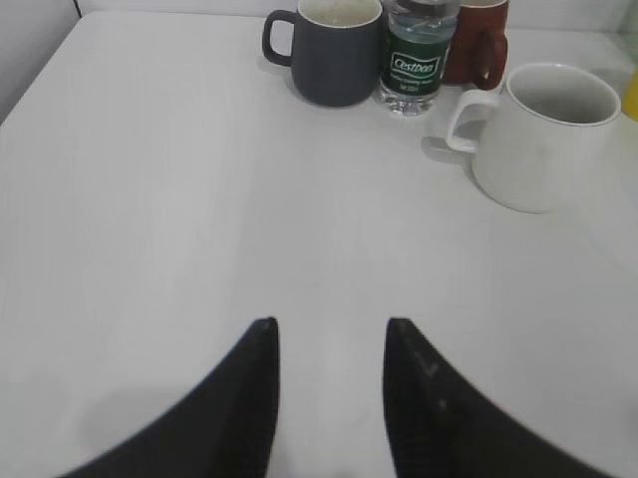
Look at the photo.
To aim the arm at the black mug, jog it 1.0 centimeters to the right and 5.1 centimeters up.
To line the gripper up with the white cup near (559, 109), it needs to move 19.5 centimeters to the right.
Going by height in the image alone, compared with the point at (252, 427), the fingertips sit higher.
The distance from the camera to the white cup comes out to 41.0 centimeters.
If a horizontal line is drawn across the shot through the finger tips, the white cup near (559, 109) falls above it.
